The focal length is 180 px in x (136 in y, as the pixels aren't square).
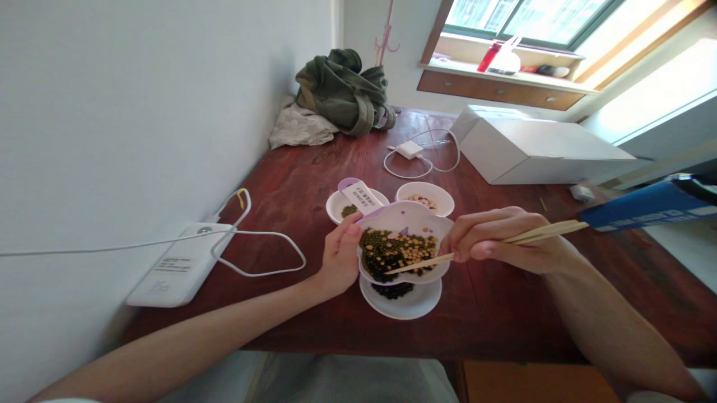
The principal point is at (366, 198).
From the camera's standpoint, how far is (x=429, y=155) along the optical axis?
0.554 m

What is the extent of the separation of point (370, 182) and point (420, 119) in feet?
1.704

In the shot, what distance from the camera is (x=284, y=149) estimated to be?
1.633 ft

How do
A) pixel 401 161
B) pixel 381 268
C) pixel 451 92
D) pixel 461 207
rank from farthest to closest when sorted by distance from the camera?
pixel 451 92 → pixel 401 161 → pixel 461 207 → pixel 381 268

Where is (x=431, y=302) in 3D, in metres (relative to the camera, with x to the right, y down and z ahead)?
(0.087, 0.186, 0.239)

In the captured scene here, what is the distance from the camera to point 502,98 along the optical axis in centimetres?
159.9

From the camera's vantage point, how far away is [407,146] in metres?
0.515

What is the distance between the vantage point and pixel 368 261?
24.4 cm

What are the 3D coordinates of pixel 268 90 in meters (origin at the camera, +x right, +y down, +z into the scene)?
(-0.254, -0.367, 0.453)

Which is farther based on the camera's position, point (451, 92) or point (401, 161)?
point (451, 92)

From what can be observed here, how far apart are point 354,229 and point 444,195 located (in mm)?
252

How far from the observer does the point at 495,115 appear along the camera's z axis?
54.4 centimetres

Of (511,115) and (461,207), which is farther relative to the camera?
(511,115)

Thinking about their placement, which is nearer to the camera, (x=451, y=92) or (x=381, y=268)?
(x=381, y=268)

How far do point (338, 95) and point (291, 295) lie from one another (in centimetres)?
66.6

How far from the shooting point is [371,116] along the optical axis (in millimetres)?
515

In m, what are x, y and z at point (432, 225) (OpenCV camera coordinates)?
(0.097, 0.053, 0.264)

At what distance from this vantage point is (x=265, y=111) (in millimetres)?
458

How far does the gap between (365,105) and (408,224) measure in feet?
1.593

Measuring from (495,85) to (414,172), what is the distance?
1.764 meters

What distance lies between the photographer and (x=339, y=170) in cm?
46.1

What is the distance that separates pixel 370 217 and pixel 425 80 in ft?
6.123

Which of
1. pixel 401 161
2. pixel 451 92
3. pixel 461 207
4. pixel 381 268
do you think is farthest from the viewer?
pixel 451 92
